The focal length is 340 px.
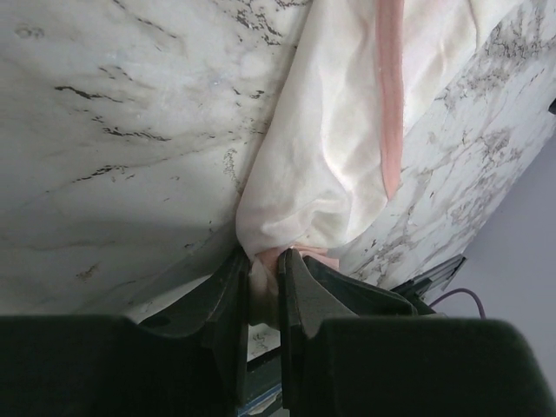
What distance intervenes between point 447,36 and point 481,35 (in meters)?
0.025

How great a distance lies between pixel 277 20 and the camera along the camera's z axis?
0.095 metres

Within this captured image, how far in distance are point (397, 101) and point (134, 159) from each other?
108 mm

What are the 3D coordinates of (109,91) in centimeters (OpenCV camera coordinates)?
(-3.9, -2.8, 7.7)

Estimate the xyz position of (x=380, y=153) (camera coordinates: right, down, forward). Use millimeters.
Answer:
(47, -28, 159)

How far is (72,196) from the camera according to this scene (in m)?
0.085

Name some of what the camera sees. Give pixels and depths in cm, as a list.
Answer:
- cloth [330, 130]: 13.4 cm

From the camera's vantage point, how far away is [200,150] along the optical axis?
0.104 m

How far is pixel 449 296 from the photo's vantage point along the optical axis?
0.763 metres

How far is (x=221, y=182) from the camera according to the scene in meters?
0.118

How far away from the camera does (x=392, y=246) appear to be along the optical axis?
1.025ft

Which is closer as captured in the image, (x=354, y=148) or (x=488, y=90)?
(x=354, y=148)

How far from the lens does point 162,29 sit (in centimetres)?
7.7

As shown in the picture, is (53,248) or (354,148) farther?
(354,148)

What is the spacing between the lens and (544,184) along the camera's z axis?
24.74 inches

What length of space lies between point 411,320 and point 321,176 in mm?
108

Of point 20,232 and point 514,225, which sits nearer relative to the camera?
point 20,232
